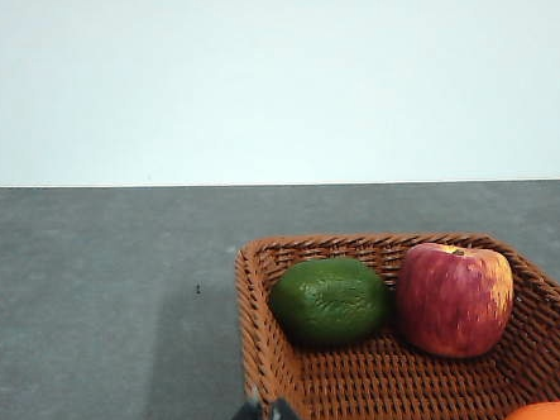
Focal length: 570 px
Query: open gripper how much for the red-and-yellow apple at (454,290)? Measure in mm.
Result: approx. 68 mm
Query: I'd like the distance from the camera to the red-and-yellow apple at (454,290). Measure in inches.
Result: approx. 13.4 in
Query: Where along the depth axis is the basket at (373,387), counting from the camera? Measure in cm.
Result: approx. 34.7 cm
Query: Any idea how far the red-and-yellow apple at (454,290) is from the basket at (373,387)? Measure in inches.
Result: approx. 3.0 in
